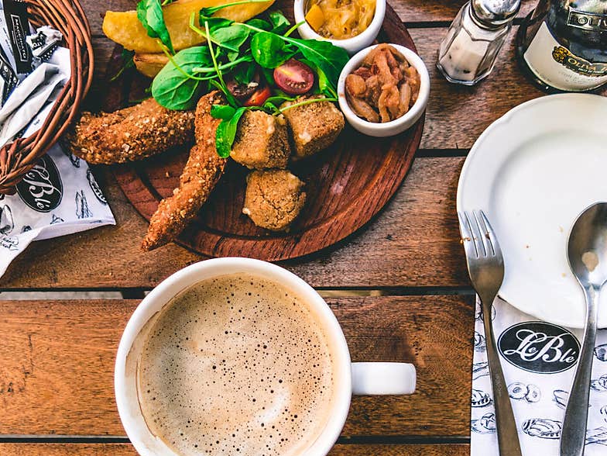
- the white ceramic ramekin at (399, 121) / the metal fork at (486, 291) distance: 122 mm
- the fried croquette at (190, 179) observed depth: 555 mm
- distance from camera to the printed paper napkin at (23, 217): 579 mm
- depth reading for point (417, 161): 579 mm
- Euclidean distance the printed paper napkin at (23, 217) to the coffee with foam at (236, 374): 186 mm
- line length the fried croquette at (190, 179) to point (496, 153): 199 mm
